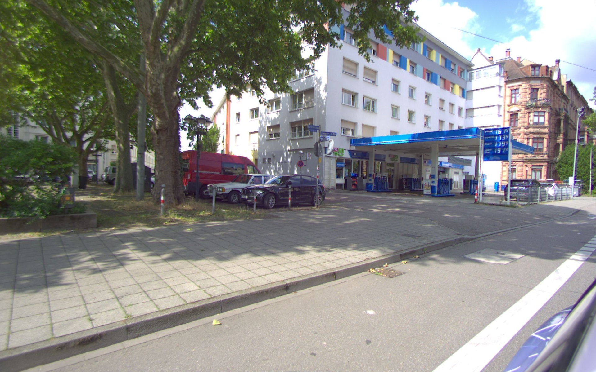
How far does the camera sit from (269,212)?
11.2m

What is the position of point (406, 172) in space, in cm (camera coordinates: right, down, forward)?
(1329, -117, 3651)

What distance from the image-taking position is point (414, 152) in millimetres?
35501

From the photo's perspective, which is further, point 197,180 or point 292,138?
point 292,138

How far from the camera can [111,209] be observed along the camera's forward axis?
34.6 ft

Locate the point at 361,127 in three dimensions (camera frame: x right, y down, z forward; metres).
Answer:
(6.69, -5.24, 30.49)

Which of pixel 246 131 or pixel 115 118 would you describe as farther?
pixel 246 131

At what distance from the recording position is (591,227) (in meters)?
10.8

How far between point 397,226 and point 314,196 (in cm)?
512

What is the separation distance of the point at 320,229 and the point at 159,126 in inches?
244

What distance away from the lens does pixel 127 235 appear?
647 centimetres

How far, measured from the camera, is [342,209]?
12.9 m

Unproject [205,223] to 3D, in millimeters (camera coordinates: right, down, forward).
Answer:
(-2339, 1053, 8108)

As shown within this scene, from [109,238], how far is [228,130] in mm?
37344

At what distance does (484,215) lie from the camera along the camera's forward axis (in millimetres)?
12912

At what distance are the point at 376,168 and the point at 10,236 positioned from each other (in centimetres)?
3010

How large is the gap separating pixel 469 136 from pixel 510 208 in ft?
23.4

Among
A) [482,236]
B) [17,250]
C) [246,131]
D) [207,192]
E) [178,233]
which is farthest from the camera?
[246,131]

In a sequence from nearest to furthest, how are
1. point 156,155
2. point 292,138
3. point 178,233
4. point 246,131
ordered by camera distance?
point 178,233
point 156,155
point 292,138
point 246,131

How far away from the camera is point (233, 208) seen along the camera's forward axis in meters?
12.0

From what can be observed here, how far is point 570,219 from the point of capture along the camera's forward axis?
43.0 feet

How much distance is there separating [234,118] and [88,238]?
120 feet
